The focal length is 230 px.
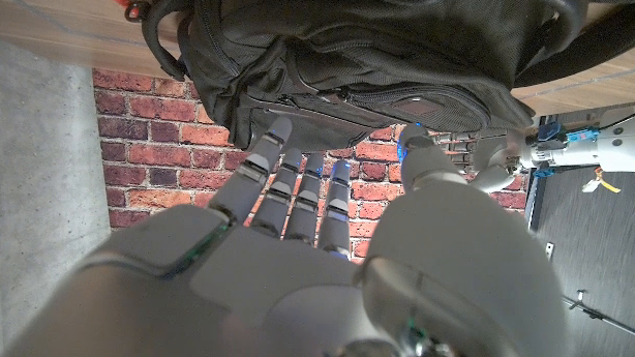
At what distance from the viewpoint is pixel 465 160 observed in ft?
1.501

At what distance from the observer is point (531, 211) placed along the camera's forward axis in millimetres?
1750

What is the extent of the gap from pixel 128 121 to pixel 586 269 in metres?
2.588

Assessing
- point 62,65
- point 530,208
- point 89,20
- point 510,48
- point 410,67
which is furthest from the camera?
point 530,208

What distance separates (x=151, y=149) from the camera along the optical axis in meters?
0.773

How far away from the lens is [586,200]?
146.2cm

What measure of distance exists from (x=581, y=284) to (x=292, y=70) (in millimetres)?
2330

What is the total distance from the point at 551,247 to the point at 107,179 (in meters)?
2.619

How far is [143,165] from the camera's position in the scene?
0.775 metres

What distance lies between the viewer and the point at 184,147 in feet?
2.576

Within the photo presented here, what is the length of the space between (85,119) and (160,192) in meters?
0.341

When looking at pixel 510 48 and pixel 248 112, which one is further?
pixel 248 112

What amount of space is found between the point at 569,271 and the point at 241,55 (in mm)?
2365

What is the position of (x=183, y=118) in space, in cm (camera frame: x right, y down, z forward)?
(-44.1, -18.2, 77.2)

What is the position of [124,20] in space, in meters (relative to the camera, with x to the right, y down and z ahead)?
(-0.336, -0.254, 0.415)

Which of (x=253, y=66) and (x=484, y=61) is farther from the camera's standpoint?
(x=253, y=66)

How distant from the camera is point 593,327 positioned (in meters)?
1.433

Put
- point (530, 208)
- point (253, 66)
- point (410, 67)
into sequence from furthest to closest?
point (530, 208) → point (253, 66) → point (410, 67)

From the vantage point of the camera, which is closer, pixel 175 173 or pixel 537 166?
pixel 537 166

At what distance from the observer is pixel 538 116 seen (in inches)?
29.20

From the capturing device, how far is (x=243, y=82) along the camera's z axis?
12.74 inches

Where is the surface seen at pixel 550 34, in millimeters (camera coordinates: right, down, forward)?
(164, -93, 162)

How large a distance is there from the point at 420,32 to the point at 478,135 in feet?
1.168
